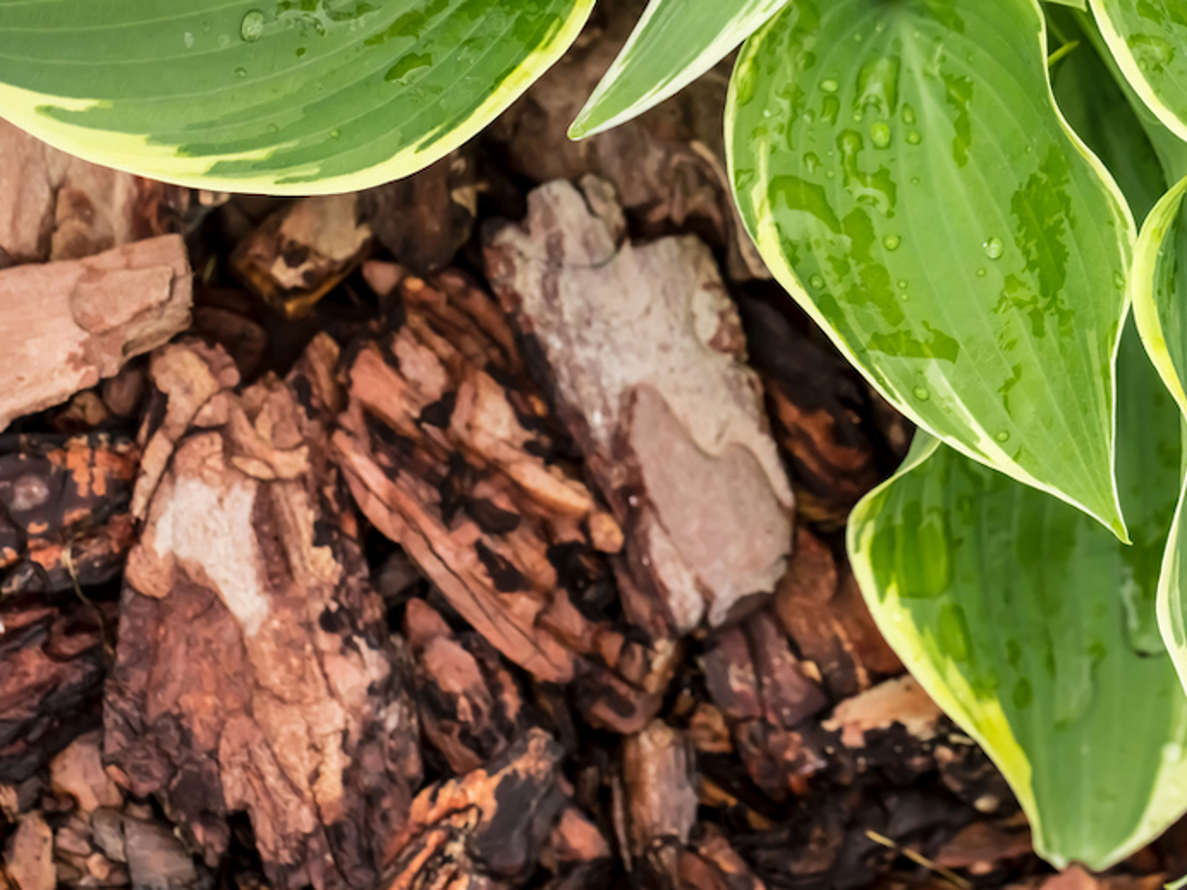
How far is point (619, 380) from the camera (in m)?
0.843
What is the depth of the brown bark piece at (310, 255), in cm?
84.7
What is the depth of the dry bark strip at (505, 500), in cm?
84.1
